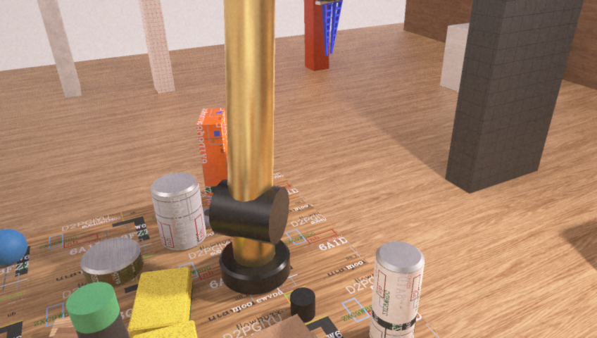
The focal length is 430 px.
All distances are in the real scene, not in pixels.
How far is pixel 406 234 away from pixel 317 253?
1.114m

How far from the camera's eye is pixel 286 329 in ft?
1.575

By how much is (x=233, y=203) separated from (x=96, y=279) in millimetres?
237

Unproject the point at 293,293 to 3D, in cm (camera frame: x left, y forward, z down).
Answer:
(0.6, 56.3, 16.4)

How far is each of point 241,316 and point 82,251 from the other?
1.024 feet

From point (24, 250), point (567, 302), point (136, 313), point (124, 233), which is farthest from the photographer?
point (567, 302)

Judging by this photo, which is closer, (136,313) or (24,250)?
(136,313)

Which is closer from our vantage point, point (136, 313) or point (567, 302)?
point (136, 313)

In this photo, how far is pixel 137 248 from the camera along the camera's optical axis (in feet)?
2.124

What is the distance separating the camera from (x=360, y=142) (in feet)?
8.218

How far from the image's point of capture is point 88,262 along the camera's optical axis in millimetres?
621

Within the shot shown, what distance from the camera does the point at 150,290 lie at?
57.2 centimetres

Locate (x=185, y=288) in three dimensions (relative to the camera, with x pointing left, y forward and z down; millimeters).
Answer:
(152, 574, 161)

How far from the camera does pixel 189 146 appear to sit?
2.518 m

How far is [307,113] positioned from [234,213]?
7.986 ft

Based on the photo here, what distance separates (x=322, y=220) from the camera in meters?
0.763

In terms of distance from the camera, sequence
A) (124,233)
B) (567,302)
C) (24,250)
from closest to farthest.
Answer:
(24,250) < (124,233) < (567,302)

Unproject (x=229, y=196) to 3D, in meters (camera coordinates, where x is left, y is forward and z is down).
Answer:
(0.092, 0.568, 0.036)

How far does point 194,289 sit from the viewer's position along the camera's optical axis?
616 millimetres

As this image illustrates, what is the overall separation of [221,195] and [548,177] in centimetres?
202.3

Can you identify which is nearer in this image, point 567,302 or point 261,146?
point 261,146

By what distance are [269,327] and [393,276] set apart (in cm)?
15.2

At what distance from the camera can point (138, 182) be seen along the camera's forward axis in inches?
84.56
